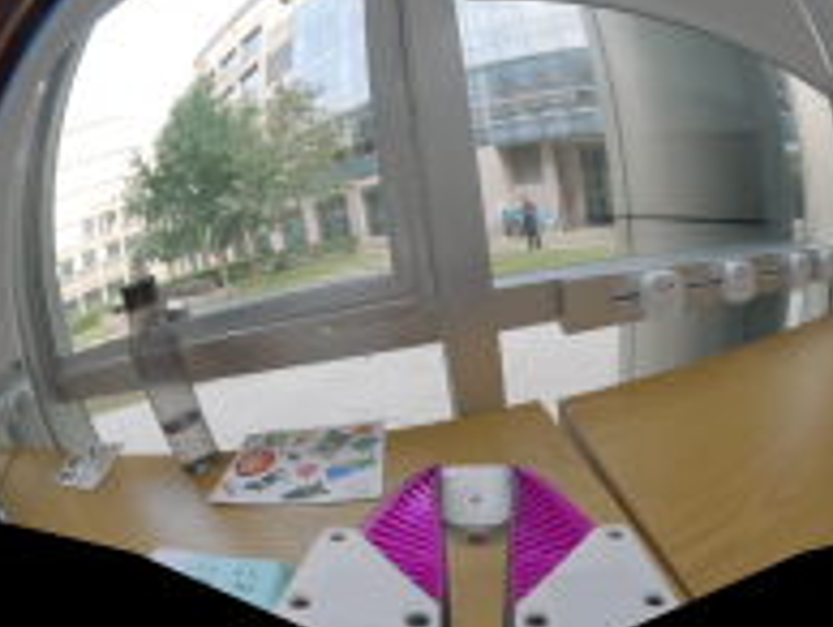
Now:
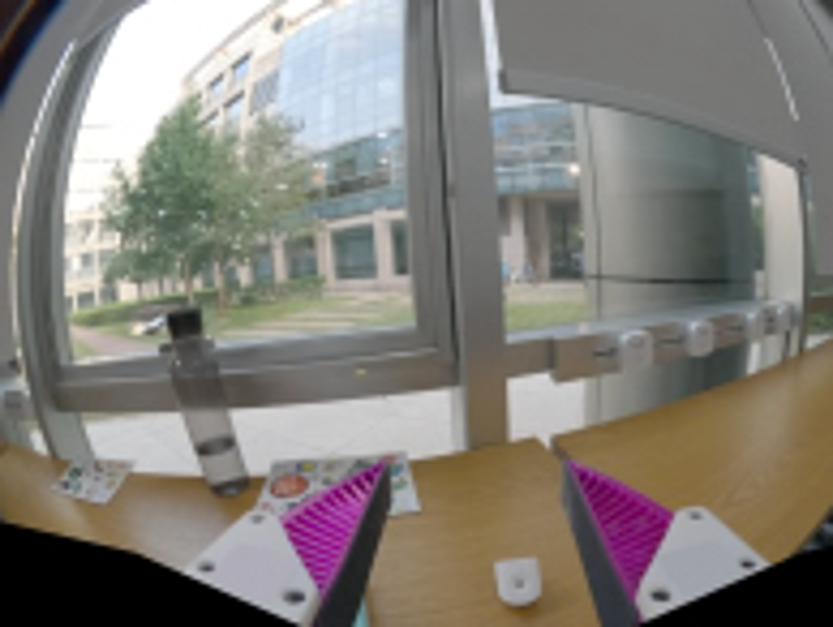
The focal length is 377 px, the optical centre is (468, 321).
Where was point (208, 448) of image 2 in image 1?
[174, 426]
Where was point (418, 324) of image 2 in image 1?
[395, 272]
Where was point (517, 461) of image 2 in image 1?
[510, 433]
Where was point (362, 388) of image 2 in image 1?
[335, 349]
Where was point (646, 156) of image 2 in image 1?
[667, 84]
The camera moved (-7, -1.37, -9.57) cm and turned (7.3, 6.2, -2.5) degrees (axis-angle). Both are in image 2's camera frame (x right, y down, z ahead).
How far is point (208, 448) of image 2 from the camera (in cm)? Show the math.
In image 1: (174, 426)
Lens distortion: too large to triangulate
Depth by eye ≈ 37.9 cm
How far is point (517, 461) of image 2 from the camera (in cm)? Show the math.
In image 1: (510, 433)
Lens distortion: too large to triangulate
Depth by eye ≈ 49.4 cm
